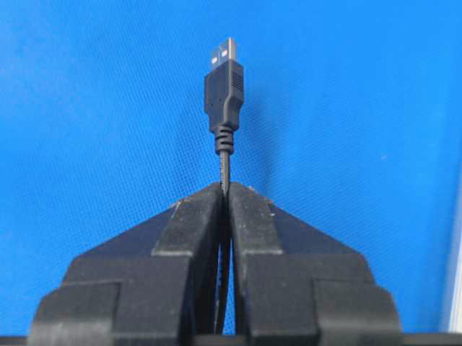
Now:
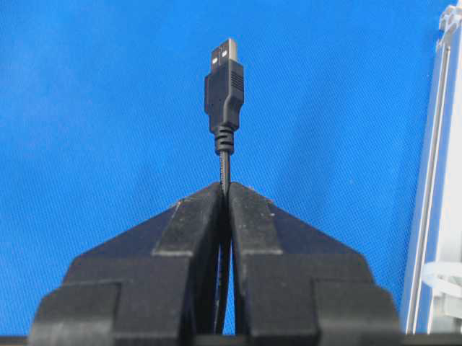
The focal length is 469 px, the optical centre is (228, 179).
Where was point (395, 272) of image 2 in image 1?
[437, 259]
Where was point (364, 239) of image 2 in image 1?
[398, 219]
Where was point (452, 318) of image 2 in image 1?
out of view
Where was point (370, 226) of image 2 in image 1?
[405, 203]
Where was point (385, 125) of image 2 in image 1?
[421, 81]
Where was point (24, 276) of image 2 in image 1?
out of view
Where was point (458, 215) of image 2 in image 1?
out of view
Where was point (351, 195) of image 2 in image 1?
[381, 165]
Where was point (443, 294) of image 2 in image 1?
out of view
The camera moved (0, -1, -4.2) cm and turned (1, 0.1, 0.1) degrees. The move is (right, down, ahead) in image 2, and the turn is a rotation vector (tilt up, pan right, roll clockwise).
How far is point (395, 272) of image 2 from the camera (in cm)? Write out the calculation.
Same point in image 1: (437, 259)
Lens distortion: small
Corrected for the turn = (437, 259) rotated by (-1, -0.1, -0.1) degrees = (437, 267)
Disparity in x = 437 − 395 = 42 px
Pixels from centre = 437 − 228 = 209 px
Depth = (focal length × move right − pixels from centre × move ahead) ÷ disparity = (469 × 0 − 209 × (-4.2)) ÷ 42 = (0 − (-877.8)) ÷ 42 = 877.8 ÷ 42 = 20.9 cm
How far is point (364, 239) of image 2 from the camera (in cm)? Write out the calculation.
Same point in image 1: (398, 219)
Lens distortion: small
Corrected for the turn = (398, 219) rotated by (-1, -0.1, -0.1) degrees = (397, 227)
Disparity in x = 397 − 364 = 33 px
Pixels from centre = 397 − 228 = 169 px
Depth = (focal length × move right − pixels from centre × move ahead) ÷ disparity = (469 × 0 − 169 × (-4.2)) ÷ 33 = (0 − (-709.8)) ÷ 33 = 709.8 ÷ 33 = 21.5 cm
